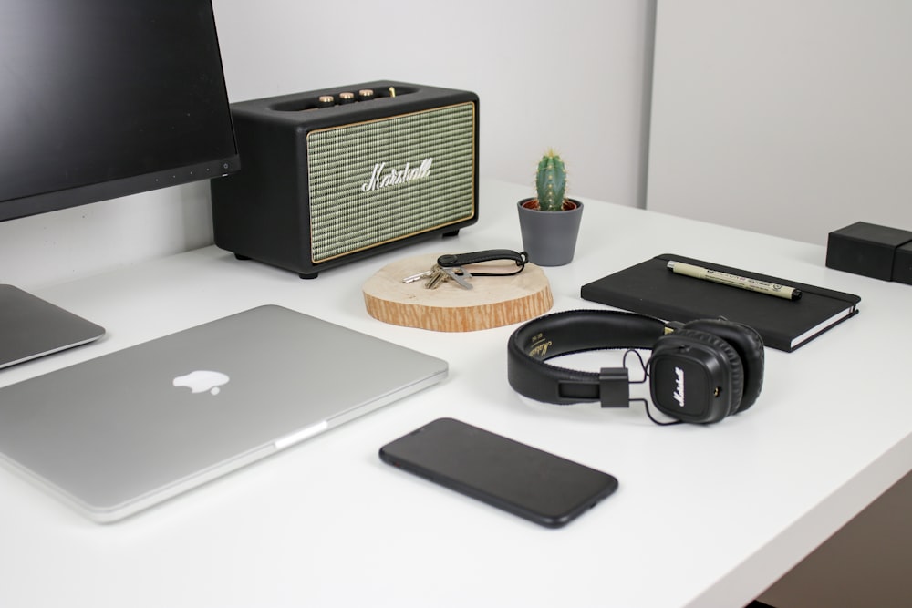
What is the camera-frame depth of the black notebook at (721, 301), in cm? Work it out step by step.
Edges: (580, 290), (859, 301)
Actual span parallel to the image plane ≈ 30.2 cm
Apparent span = √((859 - 580)² + (301 - 290)²) = 279 px
Focal length ≈ 990 px
Distance = focal length · actual span / apparent span = 990 · 30.2 / 279 = 107.2 cm
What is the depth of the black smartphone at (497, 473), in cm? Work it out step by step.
Edges: (399, 437), (594, 506)
Actual span parallel to the image plane ≈ 15.8 cm
Apparent span = √((594 - 399)² + (506 - 437)²) = 207 px
Distance = focal length · actual span / apparent span = 990 · 15.8 / 207 = 75.6 cm
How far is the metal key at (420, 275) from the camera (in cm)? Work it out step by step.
Edges: (402, 282), (434, 272)
Actual span parallel to the image plane ≈ 3.8 cm
Apparent span = √((434 - 402)² + (282 - 272)²) = 34 px
Distance = focal length · actual span / apparent span = 990 · 3.8 / 34 = 110.6 cm
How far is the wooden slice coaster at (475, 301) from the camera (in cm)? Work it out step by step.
Edges: (363, 292), (551, 292)
Actual span parallel to the image plane ≈ 20.2 cm
Apparent span = 551 - 363 = 188 px
Distance = focal length · actual span / apparent span = 990 · 20.2 / 188 = 106.4 cm
